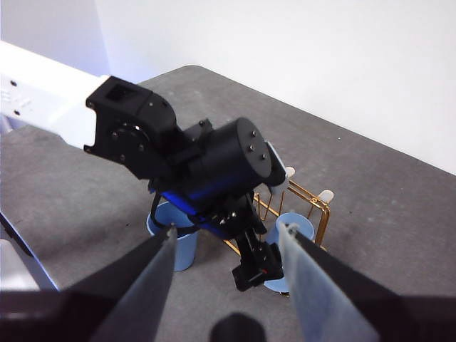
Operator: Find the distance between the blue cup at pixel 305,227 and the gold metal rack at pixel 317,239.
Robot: Around 0.057 m.
